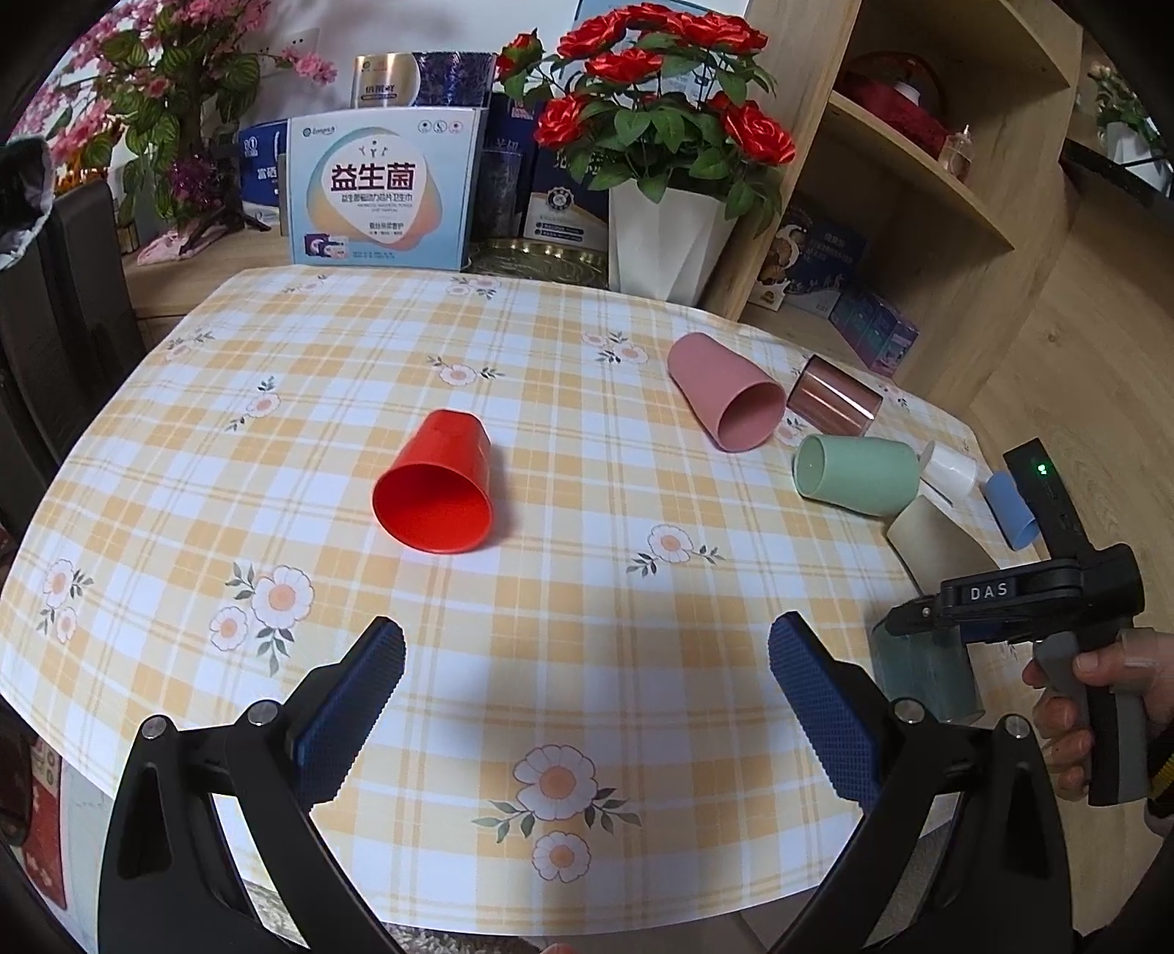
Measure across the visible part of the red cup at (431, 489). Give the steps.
Physical size ≈ 8.1 cm
Edge pixels: (426, 415), (436, 553)
Size in the image = √((436 − 426)² + (553 − 415)²) = 138 px
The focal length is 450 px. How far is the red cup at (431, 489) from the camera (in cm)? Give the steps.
Distance = focal length × physical size / size in the image = 450 × 8.1 / 138 = 26.4 cm
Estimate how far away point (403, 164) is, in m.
0.44
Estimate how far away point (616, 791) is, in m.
0.18
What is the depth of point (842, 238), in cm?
68.0
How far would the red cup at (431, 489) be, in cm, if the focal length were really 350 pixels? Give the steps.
Distance = focal length × physical size / size in the image = 350 × 8.1 / 138 = 20.5 cm
